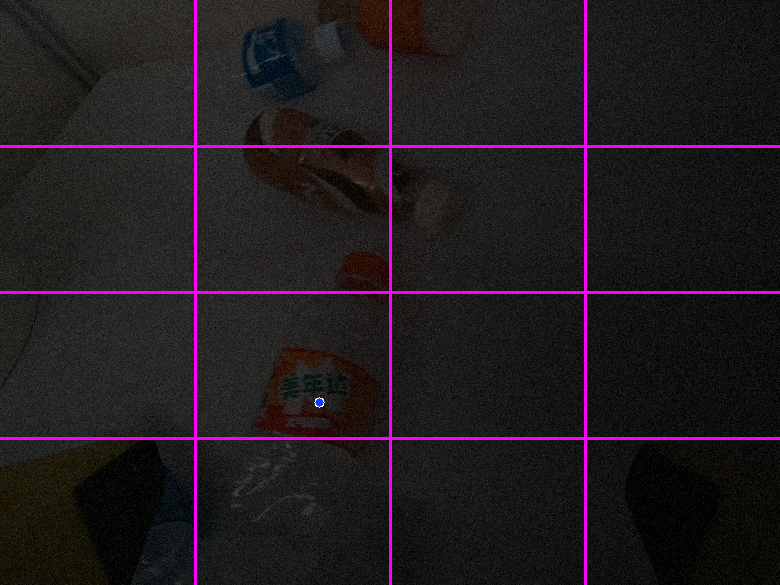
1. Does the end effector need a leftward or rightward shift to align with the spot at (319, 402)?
That's left.
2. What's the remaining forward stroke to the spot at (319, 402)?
Approximately 106 millimeters.
